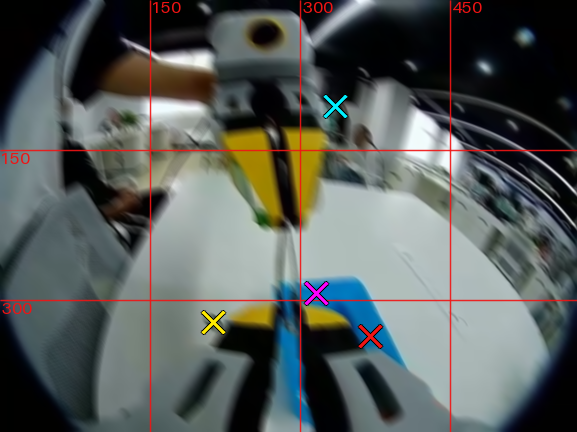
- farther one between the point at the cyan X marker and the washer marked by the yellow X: The point at the cyan X marker
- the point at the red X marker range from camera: 193 mm
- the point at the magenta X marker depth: 239 mm
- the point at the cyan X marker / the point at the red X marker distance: 1973 mm
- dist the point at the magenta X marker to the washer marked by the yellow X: 139 mm
